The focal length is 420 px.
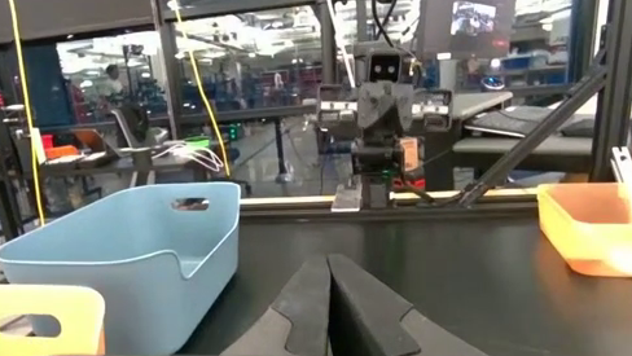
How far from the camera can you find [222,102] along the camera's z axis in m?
3.817

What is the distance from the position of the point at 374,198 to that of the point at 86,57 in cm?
380.3

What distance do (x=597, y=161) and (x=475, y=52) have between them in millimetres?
623

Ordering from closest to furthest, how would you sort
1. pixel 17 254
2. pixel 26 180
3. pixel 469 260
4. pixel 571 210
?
pixel 17 254
pixel 469 260
pixel 571 210
pixel 26 180

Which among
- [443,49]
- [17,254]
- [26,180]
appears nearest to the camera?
[17,254]

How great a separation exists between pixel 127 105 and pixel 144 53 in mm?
660

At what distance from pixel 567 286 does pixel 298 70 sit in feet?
11.344

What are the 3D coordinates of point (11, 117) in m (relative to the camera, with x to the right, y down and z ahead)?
(-1.568, -0.315, 2.043)

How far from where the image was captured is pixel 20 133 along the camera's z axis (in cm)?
206.6

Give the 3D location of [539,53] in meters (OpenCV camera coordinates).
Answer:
(1.834, -1.021, 3.634)

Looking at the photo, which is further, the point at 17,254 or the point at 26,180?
the point at 26,180

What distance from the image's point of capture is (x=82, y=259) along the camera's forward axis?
0.486m

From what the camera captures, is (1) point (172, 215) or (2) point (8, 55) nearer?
(1) point (172, 215)

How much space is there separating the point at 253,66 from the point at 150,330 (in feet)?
11.786

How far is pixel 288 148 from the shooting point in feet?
12.772

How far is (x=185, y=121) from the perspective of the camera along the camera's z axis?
3622 millimetres

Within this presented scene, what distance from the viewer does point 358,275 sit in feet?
0.298

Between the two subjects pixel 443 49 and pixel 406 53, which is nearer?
pixel 406 53

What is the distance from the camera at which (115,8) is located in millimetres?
3431

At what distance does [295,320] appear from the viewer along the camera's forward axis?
0.067m

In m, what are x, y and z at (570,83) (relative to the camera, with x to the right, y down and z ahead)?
(2.114, -0.784, 3.679)

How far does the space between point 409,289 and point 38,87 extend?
4307 mm

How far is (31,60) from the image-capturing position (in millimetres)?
3671
